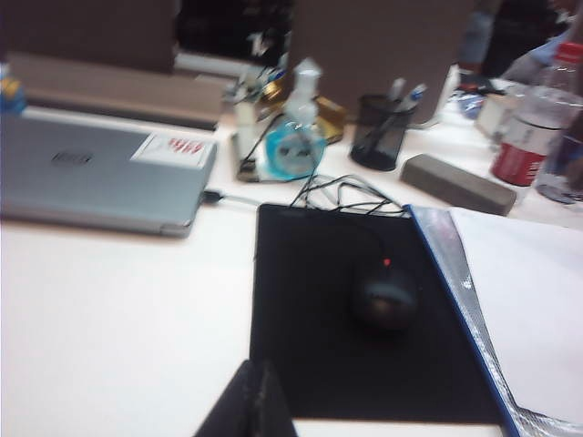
can see the mouse ... yes
